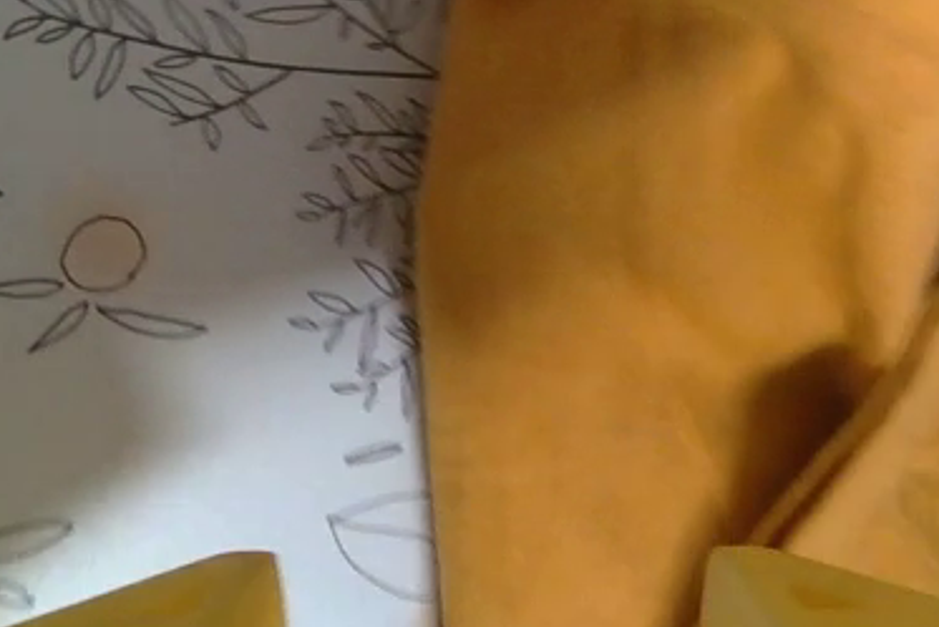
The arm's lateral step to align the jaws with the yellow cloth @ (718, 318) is 2.9 cm to the right.
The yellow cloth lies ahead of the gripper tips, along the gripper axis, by 4.0 cm.
